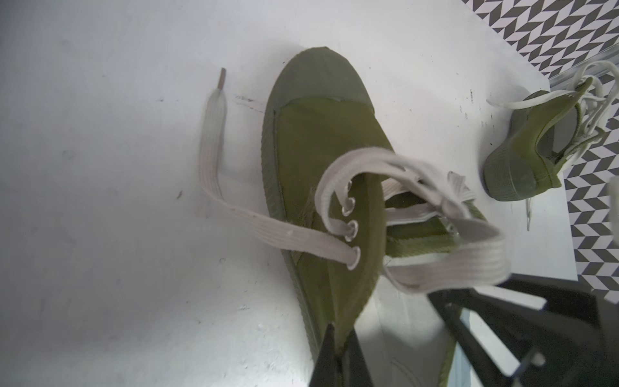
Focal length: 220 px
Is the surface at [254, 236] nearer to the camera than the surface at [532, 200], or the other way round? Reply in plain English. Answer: The nearer one is the surface at [254, 236].
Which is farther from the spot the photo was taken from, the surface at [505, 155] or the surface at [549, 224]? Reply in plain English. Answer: Probably the surface at [549, 224].
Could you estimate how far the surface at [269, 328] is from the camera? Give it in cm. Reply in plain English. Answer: Somewhere near 15.4 cm.
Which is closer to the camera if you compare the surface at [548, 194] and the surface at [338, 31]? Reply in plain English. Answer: The surface at [338, 31] is closest.
